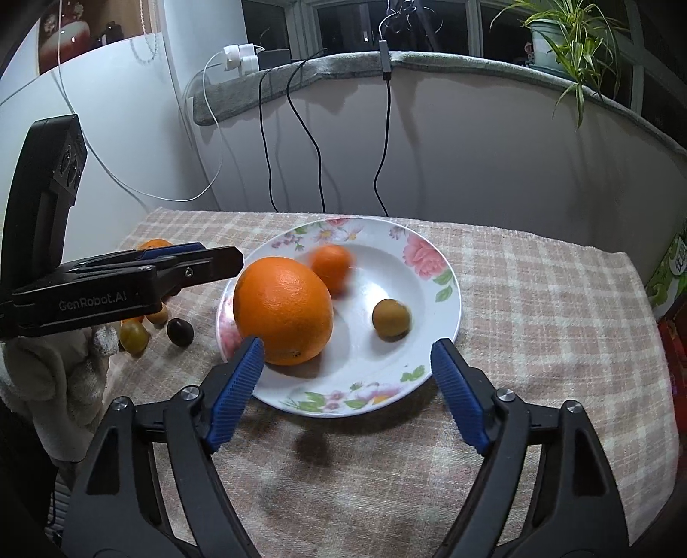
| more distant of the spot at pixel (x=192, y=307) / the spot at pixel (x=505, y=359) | the spot at pixel (x=192, y=307) |
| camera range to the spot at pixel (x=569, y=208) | 0.352 m |
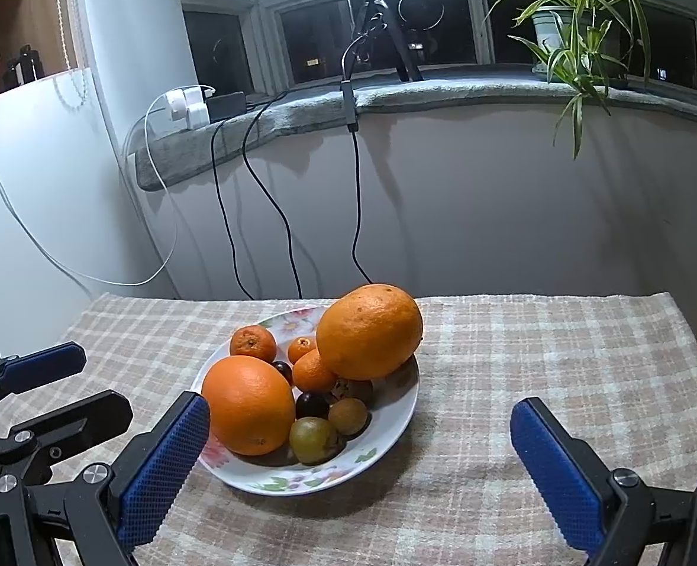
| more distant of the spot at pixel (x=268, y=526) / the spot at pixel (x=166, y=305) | the spot at pixel (x=166, y=305) |
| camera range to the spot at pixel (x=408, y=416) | 0.215 m |
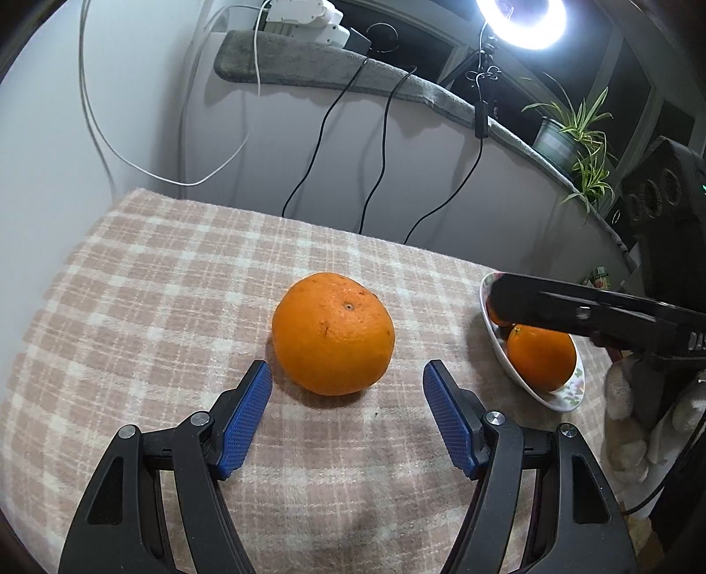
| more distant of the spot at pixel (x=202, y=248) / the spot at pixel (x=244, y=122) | the spot at pixel (x=244, y=122) |
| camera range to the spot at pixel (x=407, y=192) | 0.456 m |
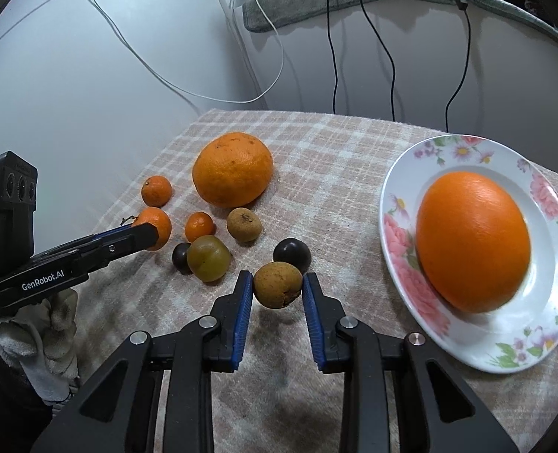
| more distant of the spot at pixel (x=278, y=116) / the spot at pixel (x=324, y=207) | the spot at pixel (x=278, y=116) |
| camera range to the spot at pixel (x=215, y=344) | 0.070 m |
